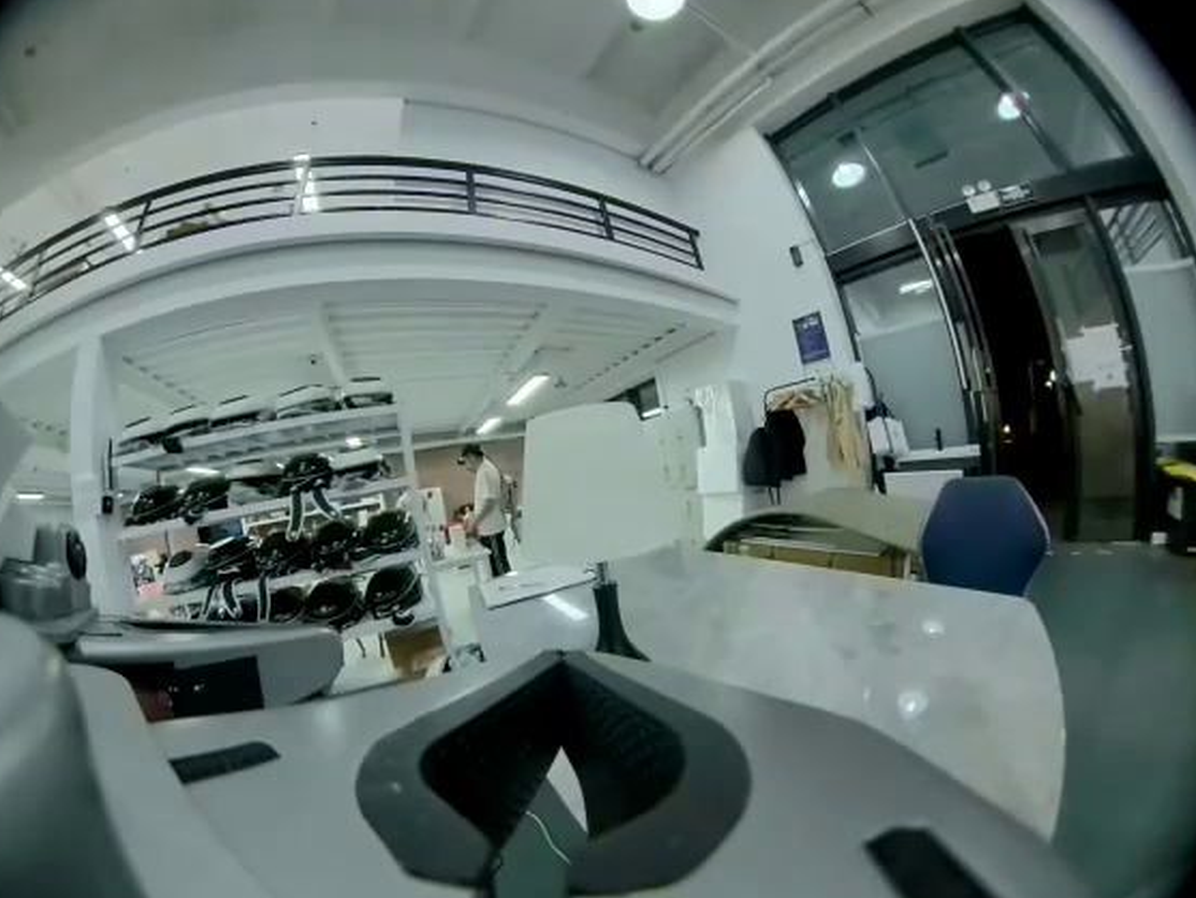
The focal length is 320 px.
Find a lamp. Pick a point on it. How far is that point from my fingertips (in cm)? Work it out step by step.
Where the fingertips would meet: pixel (542, 645), depth: about 10.7 cm
Lamp: pixel (598, 503), depth: about 35.0 cm
Forward = object depth - fingertip depth = 35.0 - 10.7 = 24.3 cm
Right of the fingertips: about 4.5 cm
Down from the fingertips: about -4.1 cm
Distance = sqrt(forward^2 + right^2 + down^2) = sqrt(24.3^2 + 4.5^2 + (-4.1)^2) = 25.1 cm
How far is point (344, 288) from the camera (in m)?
1.551
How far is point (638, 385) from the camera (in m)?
5.097
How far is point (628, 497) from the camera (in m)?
0.351
